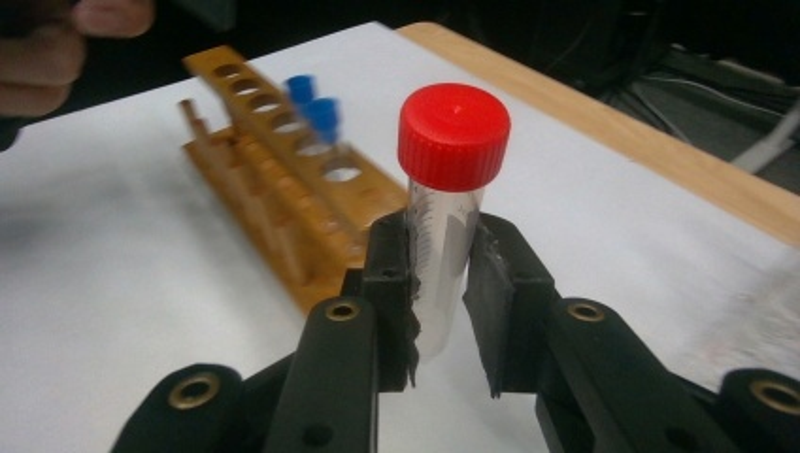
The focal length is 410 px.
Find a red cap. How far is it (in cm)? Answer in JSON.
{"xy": [453, 117], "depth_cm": 6.2}
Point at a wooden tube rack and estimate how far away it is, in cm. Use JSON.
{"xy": [323, 193], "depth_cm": 21.4}
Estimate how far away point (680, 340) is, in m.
0.246
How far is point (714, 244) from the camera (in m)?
0.296
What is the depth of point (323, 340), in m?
0.062
